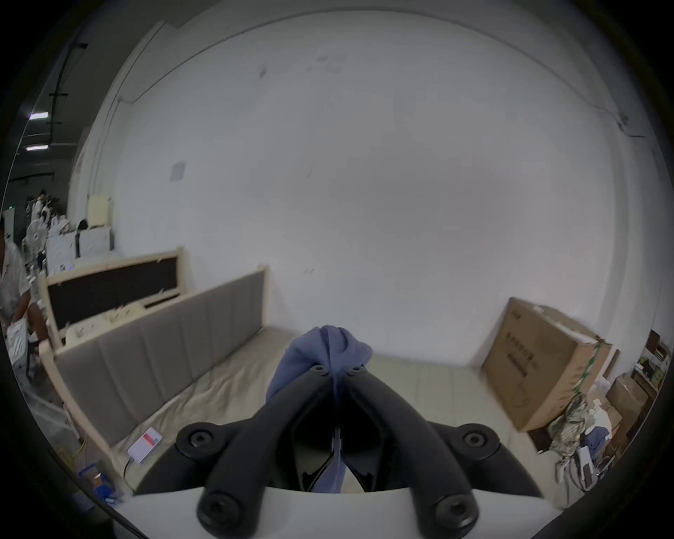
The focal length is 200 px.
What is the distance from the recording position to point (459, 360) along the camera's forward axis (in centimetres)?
102.9

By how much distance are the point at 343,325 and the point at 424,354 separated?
1.749 feet

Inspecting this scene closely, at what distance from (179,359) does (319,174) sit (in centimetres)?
110.6

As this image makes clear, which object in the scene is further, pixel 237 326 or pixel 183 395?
pixel 237 326

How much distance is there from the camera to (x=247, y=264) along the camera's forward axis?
1.22m

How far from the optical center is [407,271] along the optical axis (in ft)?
3.32

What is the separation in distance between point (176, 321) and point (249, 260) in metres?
0.71

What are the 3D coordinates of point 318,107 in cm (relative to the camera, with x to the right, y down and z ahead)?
(-11.4, -98.5, 93.7)

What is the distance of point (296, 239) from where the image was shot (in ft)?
3.66

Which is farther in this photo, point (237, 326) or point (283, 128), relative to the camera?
point (283, 128)

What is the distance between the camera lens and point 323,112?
3.078 feet

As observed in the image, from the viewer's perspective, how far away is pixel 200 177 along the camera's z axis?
1.20 metres

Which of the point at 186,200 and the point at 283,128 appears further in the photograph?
the point at 186,200

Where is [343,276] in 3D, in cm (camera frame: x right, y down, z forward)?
(3.3, 3.5, 109.3)

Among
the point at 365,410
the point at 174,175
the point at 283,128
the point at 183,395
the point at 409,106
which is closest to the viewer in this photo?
the point at 365,410

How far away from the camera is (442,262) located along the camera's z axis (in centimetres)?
96.3

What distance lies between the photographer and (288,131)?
1004 mm

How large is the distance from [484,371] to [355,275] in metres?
1.06

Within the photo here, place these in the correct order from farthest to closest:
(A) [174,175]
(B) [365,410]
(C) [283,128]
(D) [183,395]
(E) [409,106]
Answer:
1. (A) [174,175]
2. (C) [283,128]
3. (E) [409,106]
4. (D) [183,395]
5. (B) [365,410]

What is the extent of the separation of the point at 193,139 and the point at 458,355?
2.61 metres

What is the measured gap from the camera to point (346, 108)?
0.91 metres

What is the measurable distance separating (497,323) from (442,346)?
1.274ft

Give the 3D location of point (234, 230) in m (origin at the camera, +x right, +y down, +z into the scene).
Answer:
(-0.684, -0.264, 1.197)
